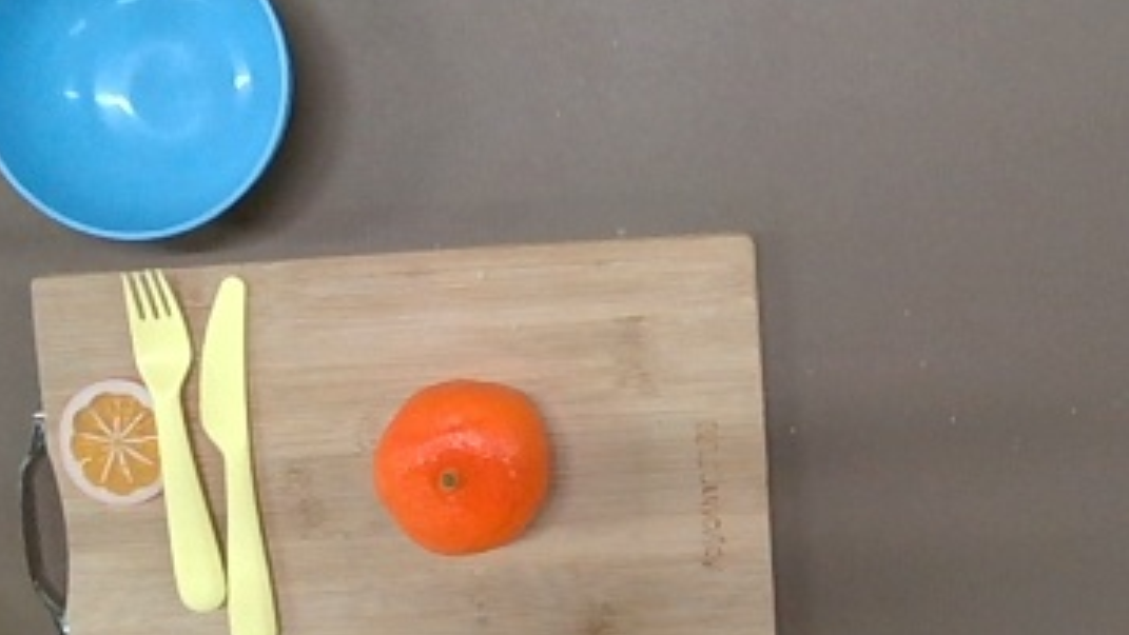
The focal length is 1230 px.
At the same distance, could all of the orange seen at column 460, row 459 be captured in a frame sized to just contain the glossy blue round bowl seen at column 131, row 80? -> yes
To set a cup down as far from the glossy blue round bowl seen at column 131, row 80 as possible, which side of the image should it go on, left or right? -> right
